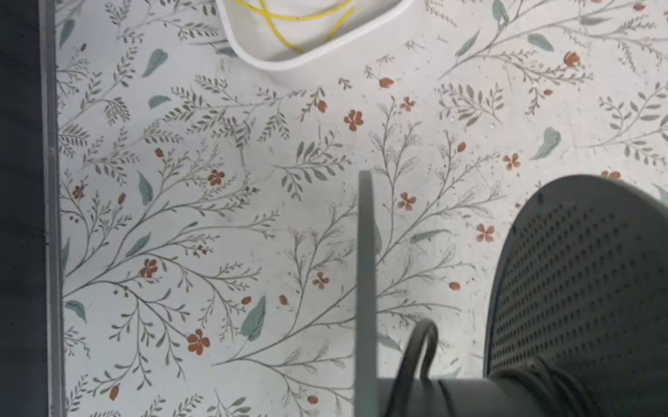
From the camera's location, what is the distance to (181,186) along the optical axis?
43.1cm

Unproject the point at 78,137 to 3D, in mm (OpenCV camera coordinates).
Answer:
(-240, -64, 474)

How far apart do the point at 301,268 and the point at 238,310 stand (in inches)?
2.30

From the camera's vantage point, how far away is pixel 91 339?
1.394 feet

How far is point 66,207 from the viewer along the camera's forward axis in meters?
0.46

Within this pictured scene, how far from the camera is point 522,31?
371 mm

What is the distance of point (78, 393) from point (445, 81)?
0.38 m

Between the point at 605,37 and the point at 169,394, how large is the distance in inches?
16.67

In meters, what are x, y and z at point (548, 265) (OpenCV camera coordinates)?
(0.072, 0.018, 0.160)

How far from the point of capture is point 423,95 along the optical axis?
384 mm

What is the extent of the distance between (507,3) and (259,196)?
0.25m

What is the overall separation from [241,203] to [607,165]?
284 millimetres

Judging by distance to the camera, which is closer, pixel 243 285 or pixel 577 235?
pixel 577 235

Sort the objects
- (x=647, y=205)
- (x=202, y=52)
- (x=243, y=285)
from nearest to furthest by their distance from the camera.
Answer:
(x=647, y=205)
(x=243, y=285)
(x=202, y=52)

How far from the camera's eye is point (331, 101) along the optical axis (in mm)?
407

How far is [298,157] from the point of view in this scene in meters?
0.40

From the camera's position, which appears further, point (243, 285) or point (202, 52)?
point (202, 52)

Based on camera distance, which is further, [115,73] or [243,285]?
[115,73]

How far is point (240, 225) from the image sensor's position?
40.7 cm

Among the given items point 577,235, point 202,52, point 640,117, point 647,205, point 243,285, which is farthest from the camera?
point 202,52

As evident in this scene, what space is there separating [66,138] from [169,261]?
0.17m

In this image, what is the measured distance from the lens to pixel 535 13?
1.217 feet

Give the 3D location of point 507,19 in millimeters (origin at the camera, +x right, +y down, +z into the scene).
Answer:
(141, -143, 376)
